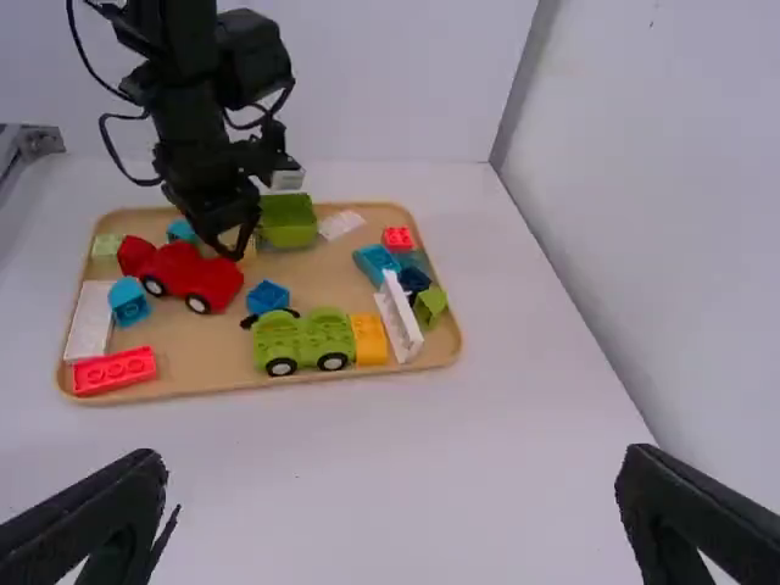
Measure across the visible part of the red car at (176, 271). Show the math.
Physical span ≈ 12.9 cm
Edge pixels: (120, 245), (233, 297)
Span in the image = √((233 − 120)² + (297 − 245)²) = 124 px
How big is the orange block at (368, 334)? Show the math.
Physical span ≈ 5.6 cm
Edge pixels: (366, 313), (373, 365)
Span in the image = √((373 − 366)² + (365 − 313)²) = 52 px
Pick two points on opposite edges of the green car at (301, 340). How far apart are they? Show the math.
Physical span ≈ 9.3 cm
Edge pixels: (254, 345), (352, 336)
Span in the image = √((352 − 254)² + (345 − 336)²) = 98 px
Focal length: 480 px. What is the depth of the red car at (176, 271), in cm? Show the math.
Depth = focal length × physical span / span in the image = 480 × 12.9 / 124 = 49.9 cm
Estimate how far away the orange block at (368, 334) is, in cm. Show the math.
Depth = focal length × physical span / span in the image = 480 × 5.6 / 52 = 51.7 cm
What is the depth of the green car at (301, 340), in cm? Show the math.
Depth = focal length × physical span / span in the image = 480 × 9.3 / 98 = 45.6 cm
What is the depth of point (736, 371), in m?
0.413
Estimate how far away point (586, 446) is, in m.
0.455
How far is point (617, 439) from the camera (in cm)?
46.6
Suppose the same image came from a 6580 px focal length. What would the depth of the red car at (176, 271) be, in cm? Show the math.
Depth = focal length × physical span / span in the image = 6580 × 12.9 / 124 = 684.5 cm
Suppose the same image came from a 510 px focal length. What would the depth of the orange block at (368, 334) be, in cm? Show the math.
Depth = focal length × physical span / span in the image = 510 × 5.6 / 52 = 54.9 cm
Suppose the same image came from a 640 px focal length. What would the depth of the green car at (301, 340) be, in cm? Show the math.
Depth = focal length × physical span / span in the image = 640 × 9.3 / 98 = 60.7 cm
